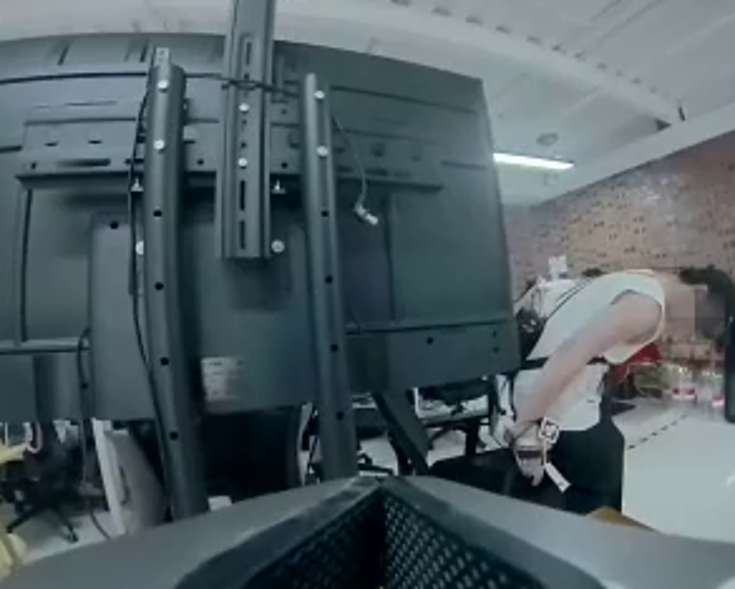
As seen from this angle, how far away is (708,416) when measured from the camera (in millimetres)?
2349

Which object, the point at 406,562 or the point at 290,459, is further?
the point at 290,459

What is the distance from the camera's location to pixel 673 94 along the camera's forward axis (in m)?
2.544

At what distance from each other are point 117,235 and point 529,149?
3.801 m

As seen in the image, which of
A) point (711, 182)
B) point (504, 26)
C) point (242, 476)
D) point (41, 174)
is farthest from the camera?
point (711, 182)

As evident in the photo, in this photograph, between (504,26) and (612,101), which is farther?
(612,101)

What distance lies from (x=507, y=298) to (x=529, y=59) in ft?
7.367

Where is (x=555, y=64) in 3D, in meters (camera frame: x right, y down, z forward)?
(1.274, -1.601, 2.219)

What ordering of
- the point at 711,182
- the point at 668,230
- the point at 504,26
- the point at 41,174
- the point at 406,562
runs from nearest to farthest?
the point at 406,562
the point at 41,174
the point at 504,26
the point at 711,182
the point at 668,230

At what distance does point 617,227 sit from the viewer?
3.385m

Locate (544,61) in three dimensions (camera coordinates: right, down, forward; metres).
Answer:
(1.184, -1.591, 2.195)

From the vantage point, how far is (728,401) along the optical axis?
6.982ft

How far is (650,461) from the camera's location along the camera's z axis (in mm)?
1908

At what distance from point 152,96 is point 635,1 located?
2.697 metres

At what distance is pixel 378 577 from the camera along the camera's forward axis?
10.0cm

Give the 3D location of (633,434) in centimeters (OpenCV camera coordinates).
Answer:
(198.4, 105.3, 238.5)

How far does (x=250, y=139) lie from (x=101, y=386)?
1.352 feet

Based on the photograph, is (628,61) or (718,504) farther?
(628,61)

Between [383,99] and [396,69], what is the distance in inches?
4.10

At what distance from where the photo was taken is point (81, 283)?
49.5cm

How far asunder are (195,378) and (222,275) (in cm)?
15.6

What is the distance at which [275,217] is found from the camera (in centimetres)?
57.1

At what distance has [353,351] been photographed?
61.0cm
